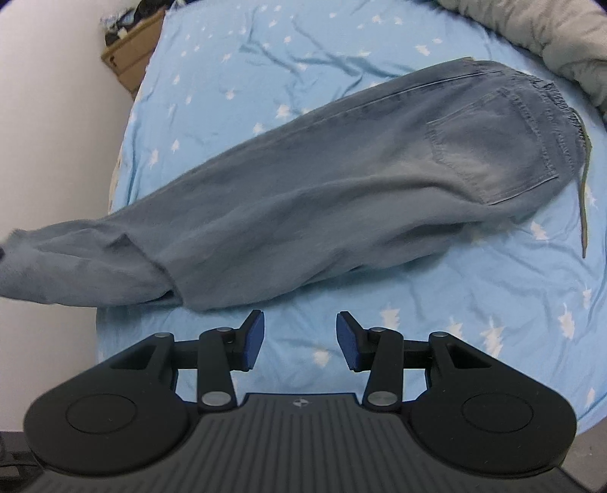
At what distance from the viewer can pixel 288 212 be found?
305 millimetres

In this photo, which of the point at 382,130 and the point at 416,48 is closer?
the point at 382,130

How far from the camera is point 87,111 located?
0.87 m

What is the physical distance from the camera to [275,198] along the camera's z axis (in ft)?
0.98

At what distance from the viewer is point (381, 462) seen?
0.04 metres

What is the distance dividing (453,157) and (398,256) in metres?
0.14

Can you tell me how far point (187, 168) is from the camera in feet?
1.42

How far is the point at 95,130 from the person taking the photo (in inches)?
36.20

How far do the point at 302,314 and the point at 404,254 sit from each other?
12.8 cm

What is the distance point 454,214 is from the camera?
0.781 feet

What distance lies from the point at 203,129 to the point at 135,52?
112.8cm

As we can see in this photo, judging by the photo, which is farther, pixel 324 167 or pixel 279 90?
pixel 279 90

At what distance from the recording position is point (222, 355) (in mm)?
76

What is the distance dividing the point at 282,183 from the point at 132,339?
0.32m

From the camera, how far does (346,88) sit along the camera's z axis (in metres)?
0.39

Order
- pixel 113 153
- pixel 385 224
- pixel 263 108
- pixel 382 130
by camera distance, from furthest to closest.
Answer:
pixel 113 153 > pixel 263 108 > pixel 382 130 > pixel 385 224

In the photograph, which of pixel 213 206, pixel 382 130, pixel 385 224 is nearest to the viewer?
pixel 385 224

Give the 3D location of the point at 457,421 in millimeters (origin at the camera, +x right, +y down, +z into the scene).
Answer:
(33, 36, 44)

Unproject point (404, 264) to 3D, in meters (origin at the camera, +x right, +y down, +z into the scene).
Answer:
(0.111, 0.018, 0.292)

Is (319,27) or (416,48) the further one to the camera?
(319,27)

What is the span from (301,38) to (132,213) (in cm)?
48.7

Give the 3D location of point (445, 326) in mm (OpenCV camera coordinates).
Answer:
(150, 82, 260)

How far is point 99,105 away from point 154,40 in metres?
0.42
